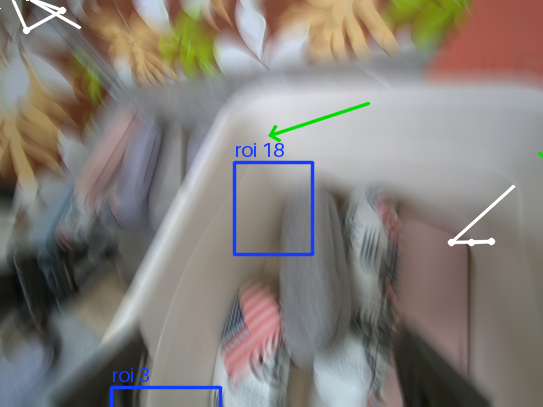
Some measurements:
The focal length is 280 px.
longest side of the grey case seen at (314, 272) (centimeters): 15.0
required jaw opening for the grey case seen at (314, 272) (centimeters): 5.6
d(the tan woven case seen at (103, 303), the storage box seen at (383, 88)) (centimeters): 41.2
